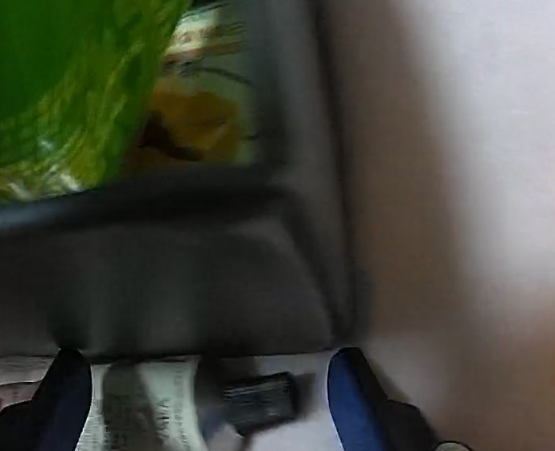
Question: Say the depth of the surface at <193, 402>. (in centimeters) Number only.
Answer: 11.2

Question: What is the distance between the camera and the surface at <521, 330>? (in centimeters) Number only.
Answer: 10.2

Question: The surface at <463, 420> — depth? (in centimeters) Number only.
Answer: 10.0

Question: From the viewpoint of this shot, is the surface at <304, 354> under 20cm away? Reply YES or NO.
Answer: YES

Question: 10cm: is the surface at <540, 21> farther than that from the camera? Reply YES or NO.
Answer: YES

